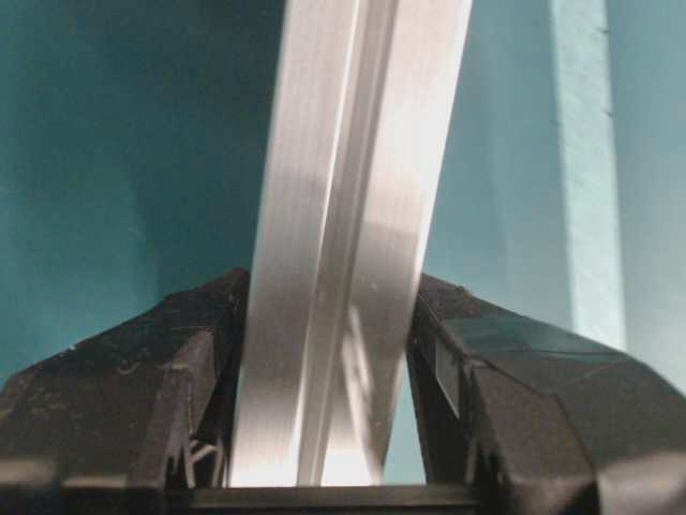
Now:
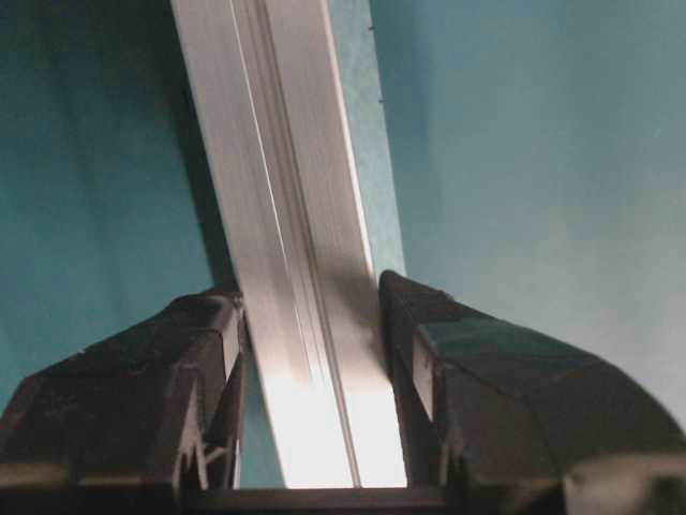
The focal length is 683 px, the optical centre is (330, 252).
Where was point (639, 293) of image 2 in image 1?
out of view
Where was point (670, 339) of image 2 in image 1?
out of view
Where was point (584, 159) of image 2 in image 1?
out of view
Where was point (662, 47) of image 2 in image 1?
out of view
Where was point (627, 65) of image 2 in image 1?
out of view
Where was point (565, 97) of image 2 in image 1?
out of view
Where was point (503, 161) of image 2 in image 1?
out of view
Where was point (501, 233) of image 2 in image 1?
out of view
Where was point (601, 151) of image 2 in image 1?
out of view
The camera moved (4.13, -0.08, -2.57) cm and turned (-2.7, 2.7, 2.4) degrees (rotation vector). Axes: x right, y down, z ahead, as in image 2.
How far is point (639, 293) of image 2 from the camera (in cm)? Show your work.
Same point in image 1: out of view, so can't triangulate
Estimated depth ≈ 20.5 cm
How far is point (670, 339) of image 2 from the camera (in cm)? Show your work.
Same point in image 1: out of view, so can't triangulate
Estimated depth ≈ 20.8 cm
